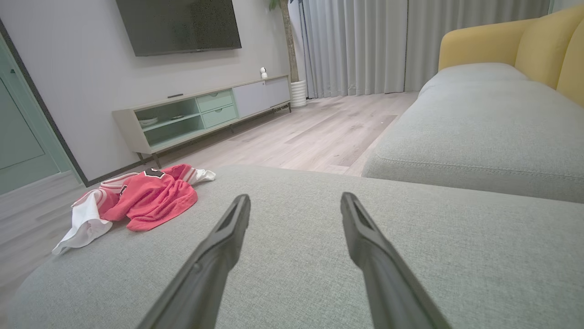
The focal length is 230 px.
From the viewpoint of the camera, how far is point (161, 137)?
1.985m

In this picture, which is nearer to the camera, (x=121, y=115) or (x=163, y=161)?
(x=121, y=115)

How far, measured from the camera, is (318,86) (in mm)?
4017

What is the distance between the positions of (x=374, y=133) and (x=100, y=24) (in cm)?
231.5

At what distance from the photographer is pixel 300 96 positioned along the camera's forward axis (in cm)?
346.0

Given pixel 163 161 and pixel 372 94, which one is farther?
pixel 372 94

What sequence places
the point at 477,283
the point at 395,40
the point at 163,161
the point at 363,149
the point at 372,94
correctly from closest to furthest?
1. the point at 477,283
2. the point at 363,149
3. the point at 163,161
4. the point at 395,40
5. the point at 372,94

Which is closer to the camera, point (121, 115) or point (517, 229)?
point (517, 229)

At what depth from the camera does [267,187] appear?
42.7cm

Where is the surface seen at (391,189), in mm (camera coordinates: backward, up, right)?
(-358, -11, 158)

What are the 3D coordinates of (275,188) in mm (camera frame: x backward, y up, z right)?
(-417, -11, -31)

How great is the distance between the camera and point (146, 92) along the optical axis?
2.036 metres

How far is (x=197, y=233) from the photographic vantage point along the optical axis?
32.8 cm

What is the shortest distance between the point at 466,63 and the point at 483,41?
0.687ft

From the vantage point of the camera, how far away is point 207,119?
218.4 centimetres

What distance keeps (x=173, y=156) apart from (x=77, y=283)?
2.107 metres

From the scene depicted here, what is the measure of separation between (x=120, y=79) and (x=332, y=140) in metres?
1.855

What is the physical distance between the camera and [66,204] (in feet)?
4.982

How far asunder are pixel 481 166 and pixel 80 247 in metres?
0.775

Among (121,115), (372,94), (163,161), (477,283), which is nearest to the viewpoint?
(477,283)

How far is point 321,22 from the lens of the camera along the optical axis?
11.491 feet

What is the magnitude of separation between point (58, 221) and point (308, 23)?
403.0 cm

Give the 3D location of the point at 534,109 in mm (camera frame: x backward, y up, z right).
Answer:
(-617, 212, 703)
